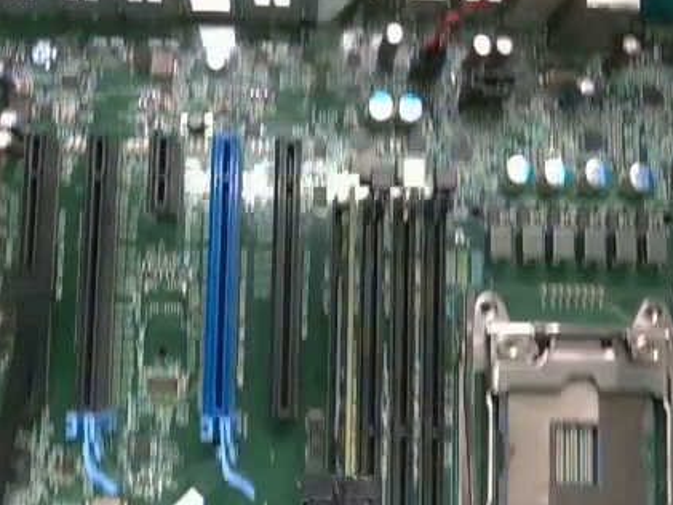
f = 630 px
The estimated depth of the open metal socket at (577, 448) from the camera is 0.20 m.
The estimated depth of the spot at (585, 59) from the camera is 0.23 m.
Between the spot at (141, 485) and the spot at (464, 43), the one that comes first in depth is the spot at (141, 485).
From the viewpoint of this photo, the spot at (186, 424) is 0.20 m away.
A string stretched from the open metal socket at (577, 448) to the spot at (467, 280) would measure 0.07 m.
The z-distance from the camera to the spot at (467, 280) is 0.21 m.
